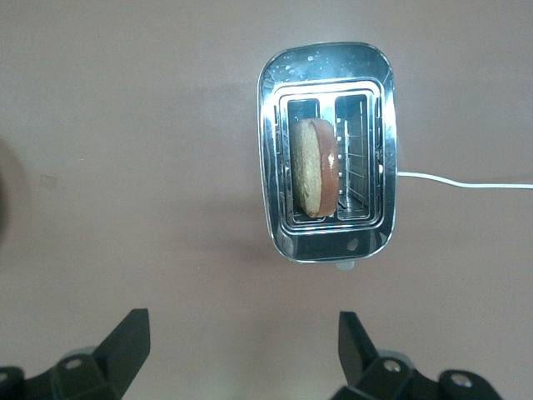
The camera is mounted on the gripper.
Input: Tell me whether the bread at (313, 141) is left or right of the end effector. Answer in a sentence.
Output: To bring the tool in line with the bread at (313, 141), nudge it right.
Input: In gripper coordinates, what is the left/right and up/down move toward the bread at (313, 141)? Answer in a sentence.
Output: The alignment correction needed for the bread at (313, 141) in the gripper's own frame is 5.8 centimetres to the right and 10.1 centimetres up.
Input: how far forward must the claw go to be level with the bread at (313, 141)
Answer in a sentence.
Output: The approach depth from the fingertips to the bread at (313, 141) is about 17.5 centimetres.
